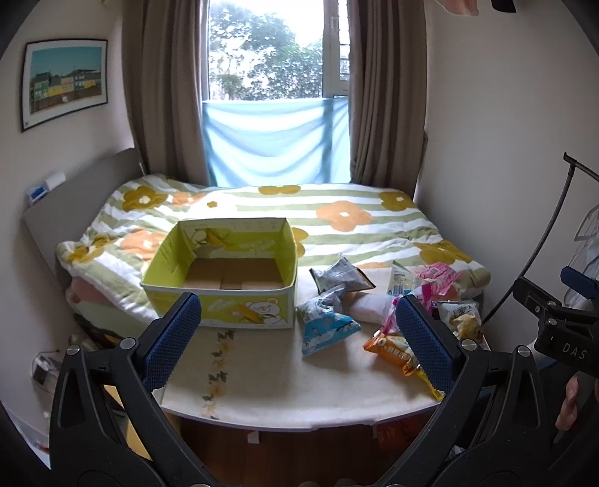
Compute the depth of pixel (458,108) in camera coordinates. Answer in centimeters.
91 centimeters

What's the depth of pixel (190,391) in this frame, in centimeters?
30 centimeters

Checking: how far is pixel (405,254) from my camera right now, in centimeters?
85 centimeters

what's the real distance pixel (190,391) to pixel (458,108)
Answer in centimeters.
155 centimeters

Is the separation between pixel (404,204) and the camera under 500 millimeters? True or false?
false

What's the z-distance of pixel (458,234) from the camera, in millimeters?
1053 millimeters

